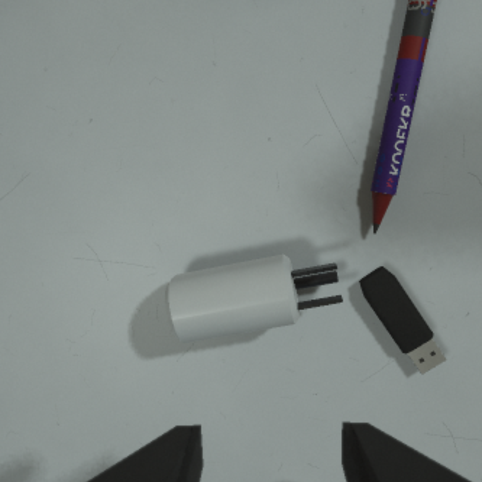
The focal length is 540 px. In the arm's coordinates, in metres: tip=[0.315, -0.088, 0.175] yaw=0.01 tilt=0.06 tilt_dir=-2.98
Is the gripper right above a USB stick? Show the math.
USB stick: at (401, 319)
Going straight down, the gripper lands at: (282, 321)
Gap right in the image ≈ 0.047 m
Gap up in the image ≈ -0.006 m
Image right, in the arm's axes = (cos(yaw), sin(yaw)) = (cos(0.01), sin(0.01)) = (1.000, 0.010)
Image up, in the arm's axes = (-sin(yaw), cos(yaw)) = (-0.010, 1.000)
Move = gap right × image right + gap up × image up = 0.047 × (1.000, 0.010) + (-0.006) × (-0.010, 1.000) = (0.047, -0.006) m
Target = tip + move = (0.315, -0.088) + (0.047, -0.006) = (0.362, -0.094) m
Distance to move = √(0.047² + (-0.006)²) = 0.047 m
Lined up (within 0.02 m)? 0.047 ≥ 0.02, so no
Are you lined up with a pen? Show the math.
Pen: at (404, 87)
Going straight down, the gripper lands at: (282, 321)
Gap right in the image ≈ 0.045 m
Gap up in the image ≈ 0.082 m
Image right, in the arm's axes = (cos(yaw), sin(yaw)) = (cos(0.01), sin(0.01)) = (1.000, 0.010)
Image up, in the arm's axes = (-sin(yaw), cos(yaw)) = (-0.010, 1.000)
Move = gap right × image right + gap up × image up = 0.045 × (1.000, 0.010) + 0.082 × (-0.010, 1.000) = (0.044, 0.082) m
Target = tip + move = (0.315, -0.088) + (0.044, 0.082) = (0.359, -0.006) m
Distance to move = √(0.044² + 0.082²) = 0.093 m
Lined up (within 0.02 m)? 0.093 ≥ 0.02, so no
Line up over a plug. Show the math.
Plug: at (242, 297)
Going straight down, the gripper lands at: (282, 321)
Gap right in the image ≈ -0.015 m
Gap up in the image ≈ 0.010 m
Image right, in the arm's axes = (cos(yaw), sin(yaw)) = (cos(0.01), sin(0.01)) = (1.000, 0.010)
Image up, in the arm's axes = (-sin(yaw), cos(yaw)) = (-0.010, 1.000)
Move = gap right × image right + gap up × image up = -0.015 × (1.000, 0.010) + 0.010 × (-0.010, 1.000) = (-0.015, 0.010) m
Target = tip + move = (0.315, -0.088) + (-0.015, 0.010) = (0.300, -0.078) m
Distance to move = √((-0.015)² + 0.010²) = 0.018 m
Lined up before moving (within 0.02 m)? 0.018 < 0.02, so yes
